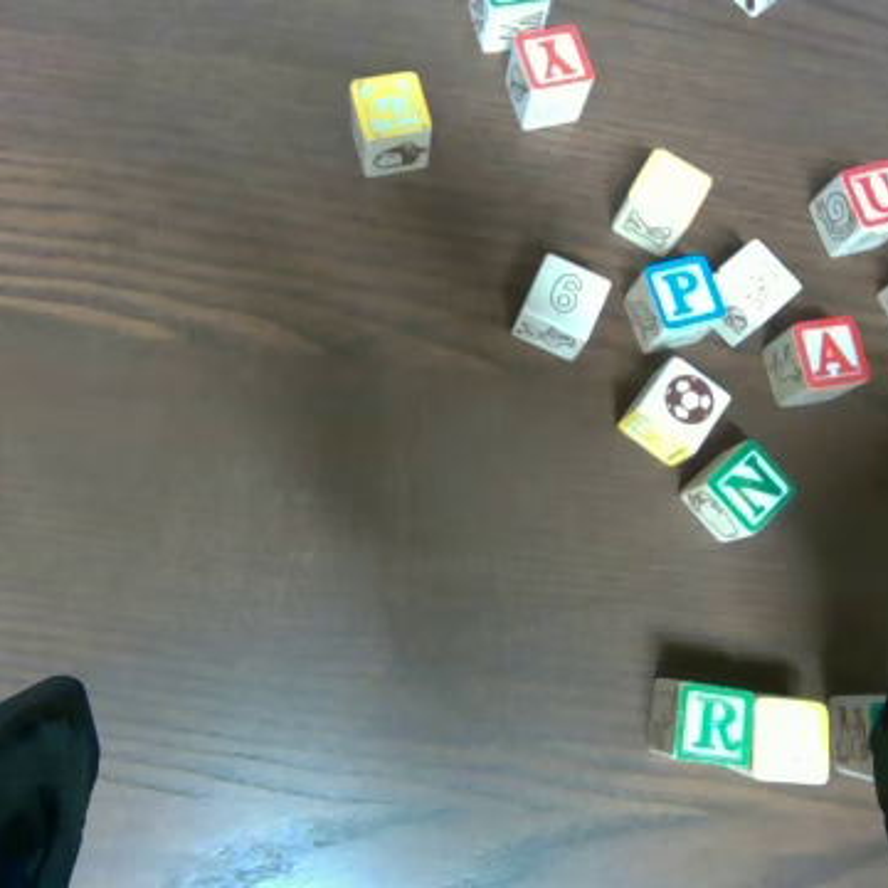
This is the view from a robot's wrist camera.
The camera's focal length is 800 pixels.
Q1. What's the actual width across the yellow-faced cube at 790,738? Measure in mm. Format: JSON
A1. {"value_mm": 29}

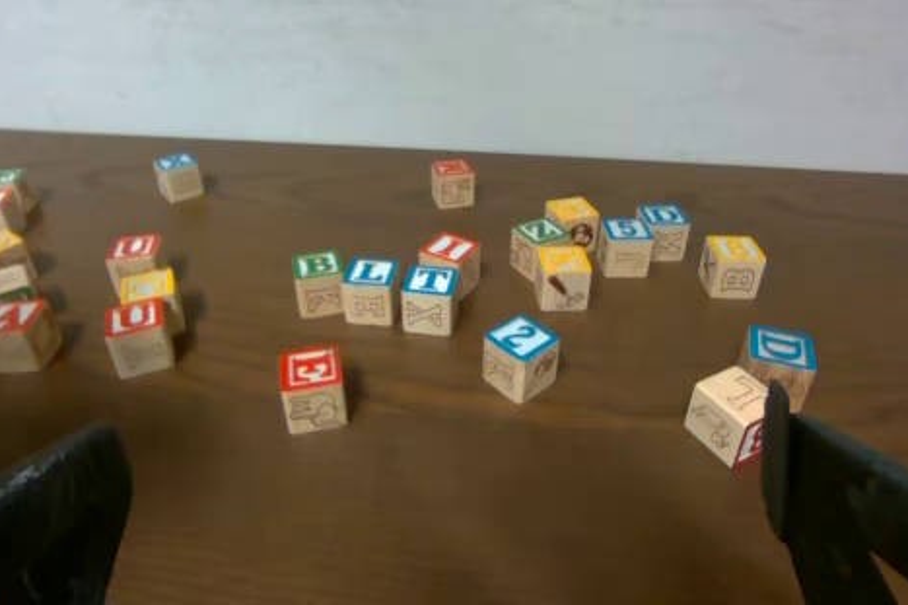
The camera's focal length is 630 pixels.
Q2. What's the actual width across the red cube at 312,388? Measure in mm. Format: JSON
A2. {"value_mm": 29}

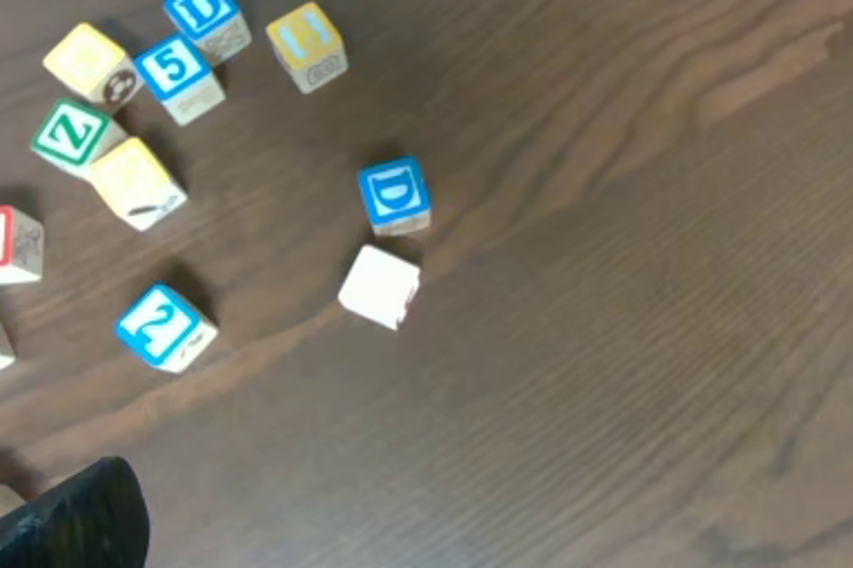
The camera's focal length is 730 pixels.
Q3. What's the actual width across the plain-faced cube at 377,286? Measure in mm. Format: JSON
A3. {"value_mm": 33}

